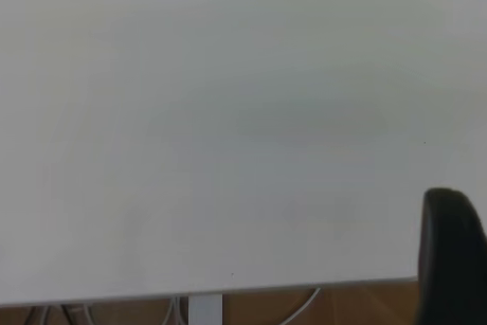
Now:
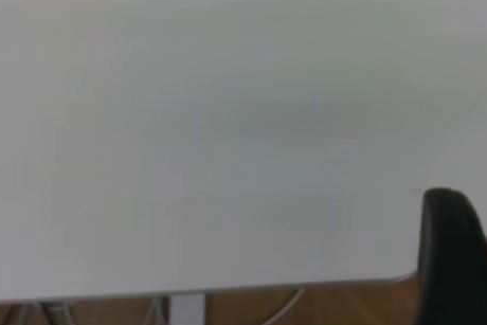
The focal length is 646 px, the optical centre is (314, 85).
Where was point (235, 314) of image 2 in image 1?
[253, 314]
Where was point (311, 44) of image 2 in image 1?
[321, 45]
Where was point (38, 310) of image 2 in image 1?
[59, 312]
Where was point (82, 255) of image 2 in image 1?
[97, 258]
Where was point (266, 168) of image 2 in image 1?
[278, 169]
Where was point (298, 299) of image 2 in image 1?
[314, 298]
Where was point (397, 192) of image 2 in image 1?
[409, 191]
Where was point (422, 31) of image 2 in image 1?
[433, 29]
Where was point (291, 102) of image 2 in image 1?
[302, 102]
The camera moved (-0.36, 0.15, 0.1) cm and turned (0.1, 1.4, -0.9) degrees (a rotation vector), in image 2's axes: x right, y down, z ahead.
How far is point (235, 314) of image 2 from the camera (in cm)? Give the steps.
In image 1: (253, 314)
Lens distortion: small
Without the rotation = (253, 314) rotated by (-0.1, -1.4, 0.9) degrees = (233, 315)
Shift in x = 233 - 235 = -2 px, too small to triangulate
Depth: about 119.3 cm
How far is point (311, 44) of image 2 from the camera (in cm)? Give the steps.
In image 1: (321, 45)
Lens distortion: small
Without the rotation = (321, 45) rotated by (-0.1, -1.4, 0.9) degrees = (306, 46)
Shift in x = 306 - 311 = -5 px, too small to triangulate
Depth: about 52.3 cm
